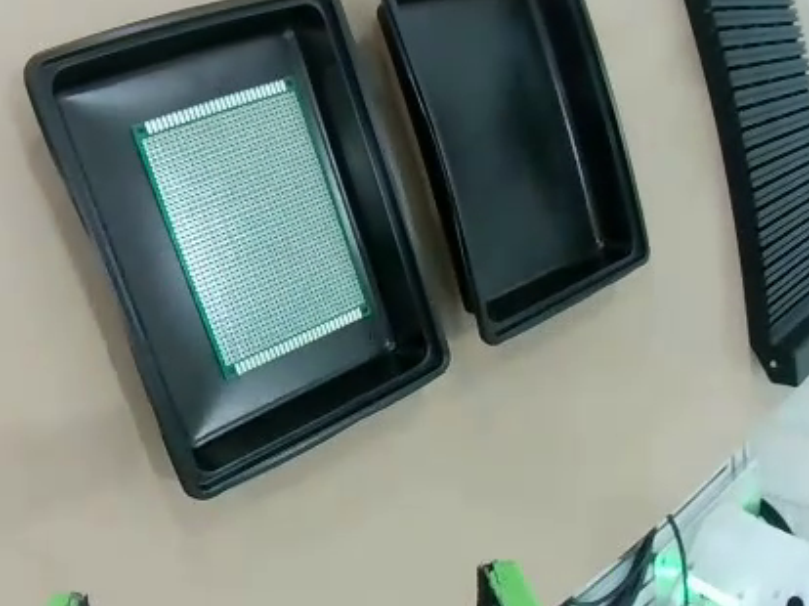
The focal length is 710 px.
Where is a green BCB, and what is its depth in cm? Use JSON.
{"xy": [251, 225], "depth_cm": 30.7}
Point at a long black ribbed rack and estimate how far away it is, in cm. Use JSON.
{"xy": [765, 120], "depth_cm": 45.1}
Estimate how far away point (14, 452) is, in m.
0.277
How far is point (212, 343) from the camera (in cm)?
30.6
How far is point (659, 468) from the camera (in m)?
0.465
